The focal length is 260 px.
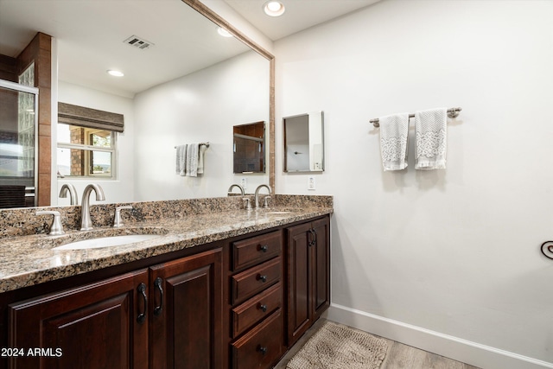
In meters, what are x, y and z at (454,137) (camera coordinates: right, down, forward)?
(1.16, -0.30, 1.68)

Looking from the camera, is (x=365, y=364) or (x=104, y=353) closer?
(x=104, y=353)

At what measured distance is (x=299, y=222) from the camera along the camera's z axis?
169cm

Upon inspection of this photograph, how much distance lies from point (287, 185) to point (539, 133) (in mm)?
1705

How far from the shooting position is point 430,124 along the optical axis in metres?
1.67

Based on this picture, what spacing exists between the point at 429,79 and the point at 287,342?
77.4 inches

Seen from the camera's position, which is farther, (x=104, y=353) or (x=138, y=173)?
(x=138, y=173)

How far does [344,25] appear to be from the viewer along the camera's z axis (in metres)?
2.11

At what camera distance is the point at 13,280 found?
58 cm

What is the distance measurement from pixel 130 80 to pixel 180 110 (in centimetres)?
33

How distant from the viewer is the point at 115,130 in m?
1.42

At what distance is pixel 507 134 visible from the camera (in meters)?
1.54

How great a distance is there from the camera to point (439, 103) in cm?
173

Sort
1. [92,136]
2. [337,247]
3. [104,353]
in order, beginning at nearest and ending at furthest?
[104,353] → [92,136] → [337,247]

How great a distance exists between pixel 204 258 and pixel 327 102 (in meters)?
1.68

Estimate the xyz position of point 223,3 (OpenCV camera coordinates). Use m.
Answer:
(-0.40, -1.38, 1.95)

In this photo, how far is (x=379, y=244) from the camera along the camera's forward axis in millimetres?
1943

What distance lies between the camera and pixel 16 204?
1.06 m

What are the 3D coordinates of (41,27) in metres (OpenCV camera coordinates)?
(-1.05, -0.70, 1.15)

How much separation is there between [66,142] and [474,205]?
2.31 meters

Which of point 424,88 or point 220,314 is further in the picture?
point 424,88

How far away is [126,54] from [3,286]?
4.38 feet

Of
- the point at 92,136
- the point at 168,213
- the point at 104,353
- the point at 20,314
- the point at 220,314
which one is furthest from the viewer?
the point at 168,213
